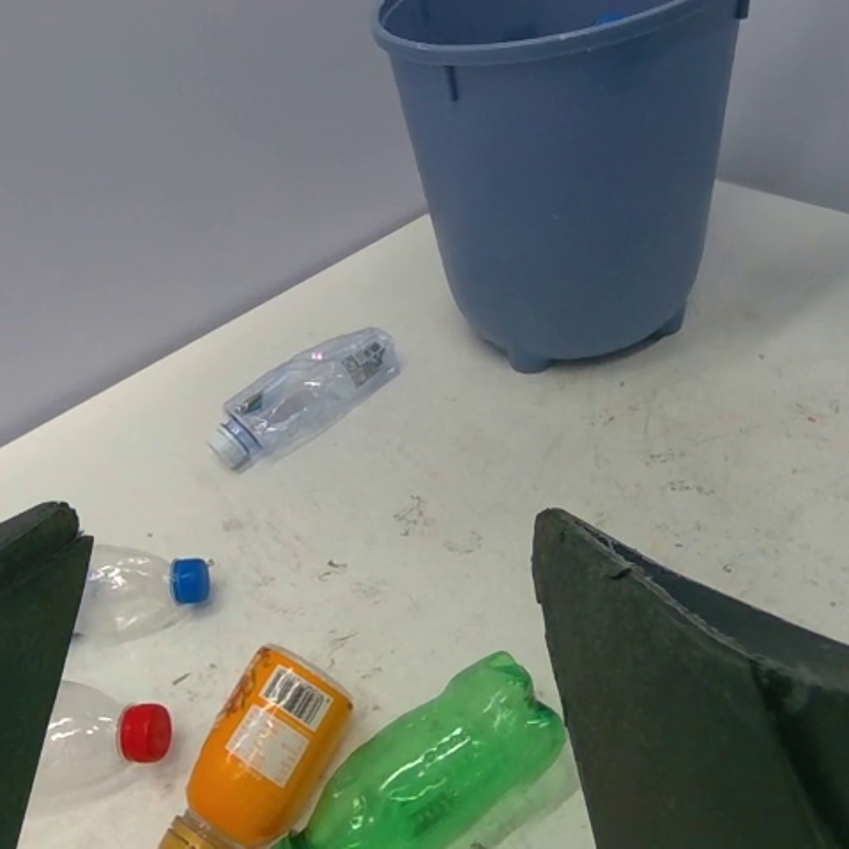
Question: If you're looking at the green bottle located at (435, 763) in the image and want to look at the orange bottle located at (266, 745) next, which way do you shift your gaze, left or right?
Answer: left

Question: Would a left-to-right scan of this photo reach the green bottle located at (435, 763) before the orange bottle located at (266, 745)?
Answer: no

